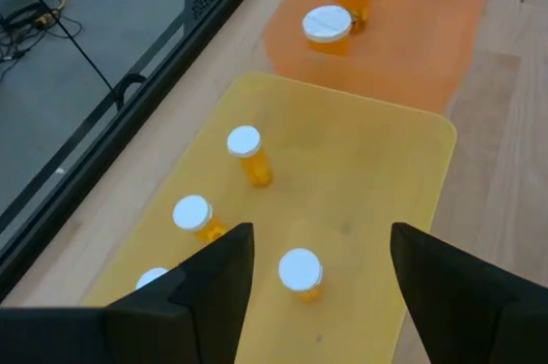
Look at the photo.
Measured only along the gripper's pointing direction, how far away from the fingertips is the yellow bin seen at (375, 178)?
7.3 in
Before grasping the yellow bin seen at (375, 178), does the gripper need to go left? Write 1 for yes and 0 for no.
0
